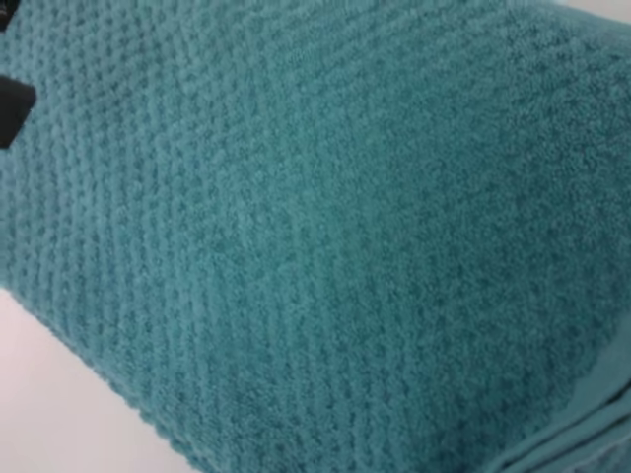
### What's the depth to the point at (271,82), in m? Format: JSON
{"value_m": 0.212}

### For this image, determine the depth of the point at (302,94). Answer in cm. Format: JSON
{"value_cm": 20.9}

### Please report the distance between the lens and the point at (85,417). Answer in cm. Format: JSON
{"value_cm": 23.8}

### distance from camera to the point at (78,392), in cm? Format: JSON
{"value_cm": 23.8}

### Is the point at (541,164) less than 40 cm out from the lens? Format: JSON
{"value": true}

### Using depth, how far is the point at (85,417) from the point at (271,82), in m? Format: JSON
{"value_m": 0.146}

